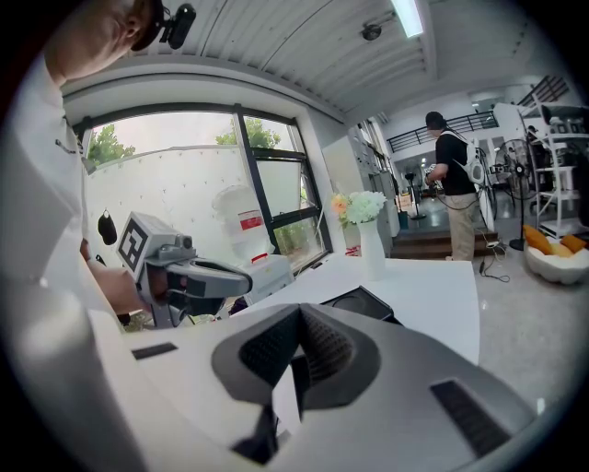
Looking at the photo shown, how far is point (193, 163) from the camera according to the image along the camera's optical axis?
3.396 ft

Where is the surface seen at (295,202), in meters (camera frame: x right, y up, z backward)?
(-0.035, 0.459, -1.881)

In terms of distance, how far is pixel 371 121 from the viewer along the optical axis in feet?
16.306

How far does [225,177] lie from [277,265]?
1050 mm

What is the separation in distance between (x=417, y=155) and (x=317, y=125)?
606.5 cm

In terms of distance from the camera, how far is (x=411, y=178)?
2757 millimetres

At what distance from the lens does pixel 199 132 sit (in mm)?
1048

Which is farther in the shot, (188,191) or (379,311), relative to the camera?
(188,191)

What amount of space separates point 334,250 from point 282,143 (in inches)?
69.44

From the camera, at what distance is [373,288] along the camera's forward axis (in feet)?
1.512

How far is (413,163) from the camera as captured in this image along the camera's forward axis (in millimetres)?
4832

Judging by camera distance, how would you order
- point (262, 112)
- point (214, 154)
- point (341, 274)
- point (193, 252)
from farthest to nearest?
point (262, 112) > point (214, 154) > point (341, 274) > point (193, 252)

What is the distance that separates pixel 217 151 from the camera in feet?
3.860

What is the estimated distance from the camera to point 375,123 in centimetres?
495.4

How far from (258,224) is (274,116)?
185.1cm

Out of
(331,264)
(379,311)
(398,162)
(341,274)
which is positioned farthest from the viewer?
(398,162)

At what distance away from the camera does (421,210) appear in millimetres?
3199

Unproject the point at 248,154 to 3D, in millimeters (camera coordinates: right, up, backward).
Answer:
(-527, 864, -1309)

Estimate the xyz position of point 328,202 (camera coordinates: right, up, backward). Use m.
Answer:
(0.413, 0.463, -1.880)

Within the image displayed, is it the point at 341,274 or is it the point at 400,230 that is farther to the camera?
the point at 400,230

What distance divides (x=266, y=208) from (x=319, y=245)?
1088 mm

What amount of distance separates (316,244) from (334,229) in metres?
0.386

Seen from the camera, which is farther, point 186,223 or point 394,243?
point 394,243
